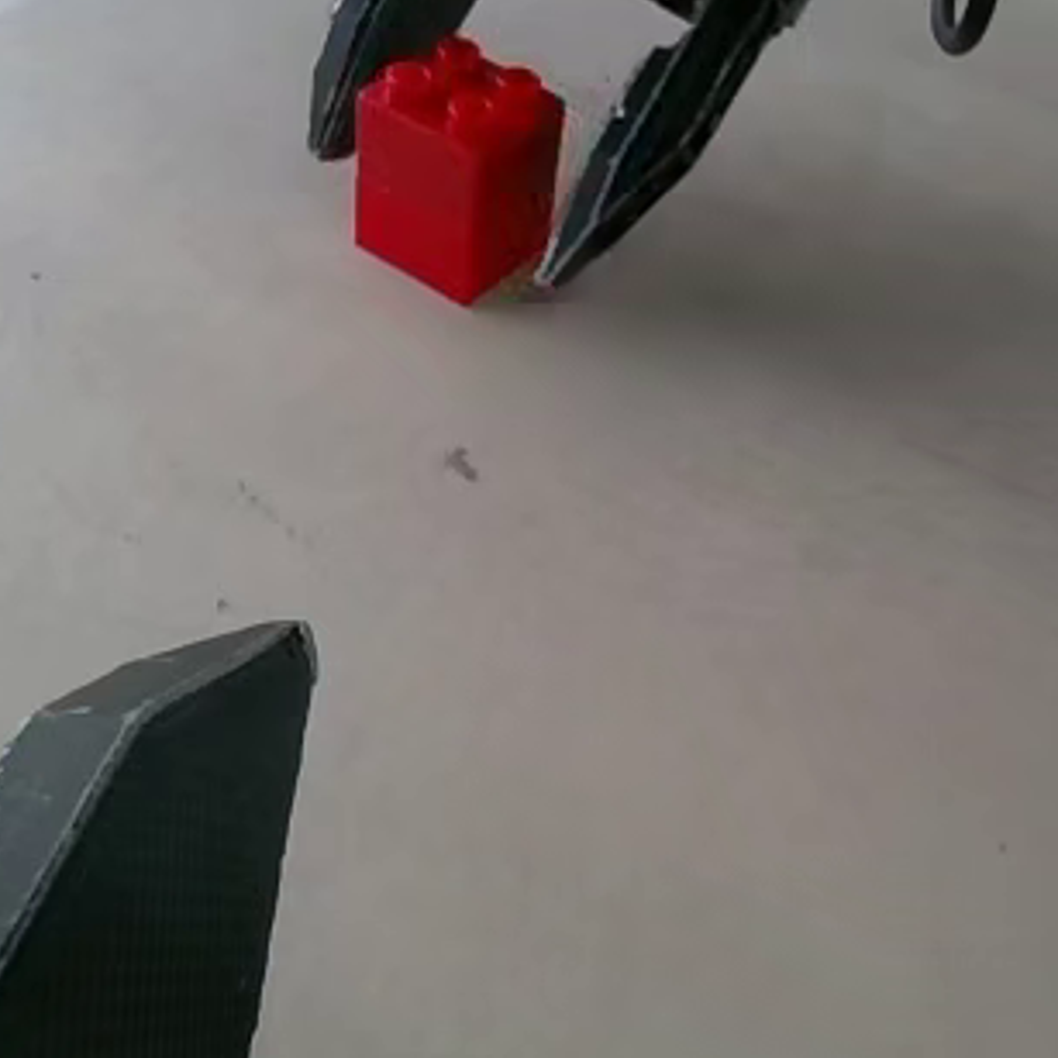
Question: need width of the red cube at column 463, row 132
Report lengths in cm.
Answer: 3.9 centimeters

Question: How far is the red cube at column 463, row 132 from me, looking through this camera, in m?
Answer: 0.263 meters

